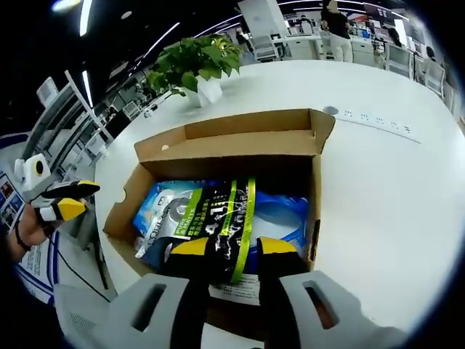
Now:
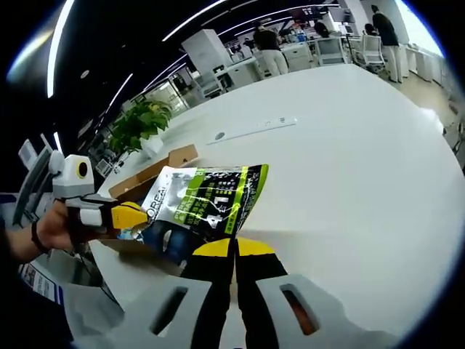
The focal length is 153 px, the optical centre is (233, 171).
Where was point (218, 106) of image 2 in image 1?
[303, 70]
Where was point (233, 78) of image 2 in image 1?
[291, 49]
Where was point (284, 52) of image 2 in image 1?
[352, 42]
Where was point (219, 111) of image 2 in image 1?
[308, 76]
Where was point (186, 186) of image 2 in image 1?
out of view
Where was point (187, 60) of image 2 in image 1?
[240, 21]
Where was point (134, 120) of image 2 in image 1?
[192, 52]
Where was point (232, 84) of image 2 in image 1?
[285, 55]
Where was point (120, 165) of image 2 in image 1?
[152, 109]
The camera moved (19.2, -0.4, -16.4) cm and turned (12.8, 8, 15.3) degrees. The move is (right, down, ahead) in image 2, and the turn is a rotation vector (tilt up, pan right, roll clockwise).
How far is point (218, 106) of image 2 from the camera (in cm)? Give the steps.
In image 1: (303, 70)
Lens distortion: too large to triangulate
Estimated depth ≈ 77.2 cm
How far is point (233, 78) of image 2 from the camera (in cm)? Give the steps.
In image 1: (291, 49)
Lens distortion: too large to triangulate
Estimated depth ≈ 268.7 cm
